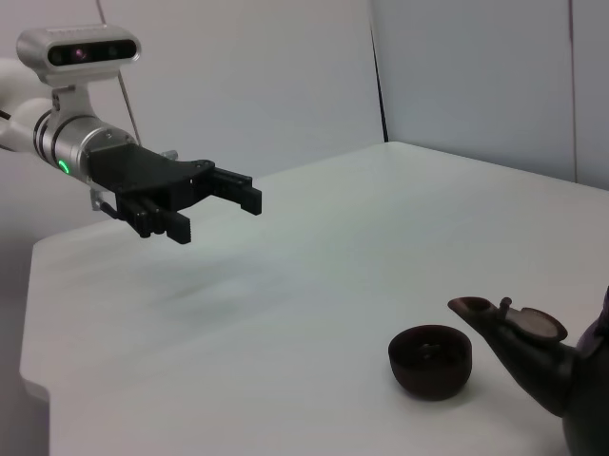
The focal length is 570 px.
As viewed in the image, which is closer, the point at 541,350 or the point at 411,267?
the point at 541,350

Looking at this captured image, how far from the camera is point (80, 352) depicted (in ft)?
1.60

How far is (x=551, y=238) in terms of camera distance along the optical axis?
53.9cm

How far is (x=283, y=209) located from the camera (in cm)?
75.4

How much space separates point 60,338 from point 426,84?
2.006 feet

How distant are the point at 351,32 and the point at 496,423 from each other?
2.379 feet

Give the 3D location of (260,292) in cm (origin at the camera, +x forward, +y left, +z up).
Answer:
(53.6, 4.7, -5.9)

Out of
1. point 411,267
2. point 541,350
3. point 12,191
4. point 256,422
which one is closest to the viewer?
point 541,350

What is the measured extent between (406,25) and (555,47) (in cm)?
27.4

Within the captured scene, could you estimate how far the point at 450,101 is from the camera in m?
0.83

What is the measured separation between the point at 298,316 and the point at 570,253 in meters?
0.24

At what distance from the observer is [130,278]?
0.62 m

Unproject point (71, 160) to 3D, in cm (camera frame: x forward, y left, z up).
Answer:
(46.3, 19.1, 5.5)

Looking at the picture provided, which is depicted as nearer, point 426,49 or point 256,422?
point 256,422

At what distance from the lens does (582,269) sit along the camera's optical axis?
1.563 feet

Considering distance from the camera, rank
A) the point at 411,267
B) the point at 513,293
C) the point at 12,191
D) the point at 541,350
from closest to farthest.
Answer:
1. the point at 541,350
2. the point at 513,293
3. the point at 411,267
4. the point at 12,191

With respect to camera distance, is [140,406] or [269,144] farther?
[269,144]

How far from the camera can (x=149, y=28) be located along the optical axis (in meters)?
0.79

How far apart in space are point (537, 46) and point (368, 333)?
0.42 metres

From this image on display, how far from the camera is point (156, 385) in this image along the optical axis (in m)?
0.42

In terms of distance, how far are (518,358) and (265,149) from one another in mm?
670

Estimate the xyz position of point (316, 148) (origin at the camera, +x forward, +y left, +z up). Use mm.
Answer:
(948, -9, 133)

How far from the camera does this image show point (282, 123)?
2.981 ft
